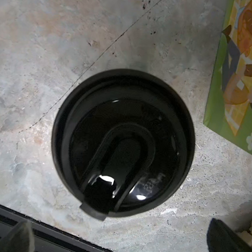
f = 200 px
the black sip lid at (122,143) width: 0.084 m
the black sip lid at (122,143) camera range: 0.108 m
